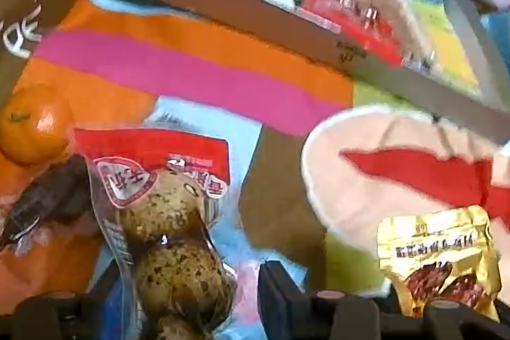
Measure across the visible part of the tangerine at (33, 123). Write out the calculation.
Real span ≈ 3.8 cm
Endpoints: (33, 86), (33, 167)
Span in pixels = 167 - 86 = 81 px
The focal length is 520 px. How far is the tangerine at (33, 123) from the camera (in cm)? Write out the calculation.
Depth = focal length * real span / span in pixels = 520 * 3.8 / 81 = 24.4 cm
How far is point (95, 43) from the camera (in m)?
0.299
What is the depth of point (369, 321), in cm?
8.9
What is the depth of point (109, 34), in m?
0.310
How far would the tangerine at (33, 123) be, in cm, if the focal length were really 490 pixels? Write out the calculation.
Depth = focal length * real span / span in pixels = 490 * 3.8 / 81 = 23.0 cm
